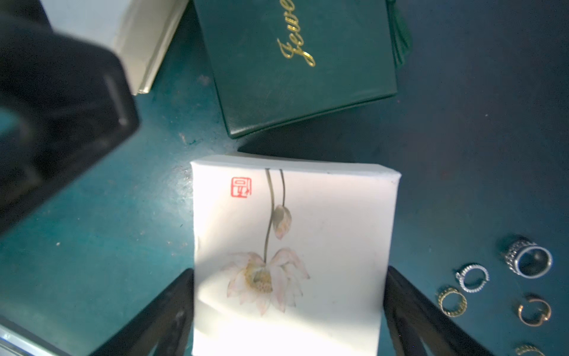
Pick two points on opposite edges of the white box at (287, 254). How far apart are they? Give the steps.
Real size ≈ 8.1 cm
Edges: (195, 254), (388, 254)
Size in pixels = 388 - 195 = 193 px
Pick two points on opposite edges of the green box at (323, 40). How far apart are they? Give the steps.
Real size ≈ 8.3 cm
Edges: (213, 69), (388, 24)
Size in pixels = √((388 - 213)² + (69 - 24)²) = 181 px
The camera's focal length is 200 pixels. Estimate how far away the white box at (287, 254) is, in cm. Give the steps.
Depth = focal length × real size / size in pixels = 200 × 8.1 / 193 = 8.4 cm
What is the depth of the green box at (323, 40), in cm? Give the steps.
Depth = focal length × real size / size in pixels = 200 × 8.3 / 181 = 9.2 cm
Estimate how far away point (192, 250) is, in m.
0.15
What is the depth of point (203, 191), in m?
0.08
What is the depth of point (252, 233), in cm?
8.2
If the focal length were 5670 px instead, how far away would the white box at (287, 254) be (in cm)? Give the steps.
Depth = focal length × real size / size in pixels = 5670 × 8.1 / 193 = 238.0 cm
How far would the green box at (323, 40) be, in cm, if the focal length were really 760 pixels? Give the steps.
Depth = focal length × real size / size in pixels = 760 × 8.3 / 181 = 34.9 cm
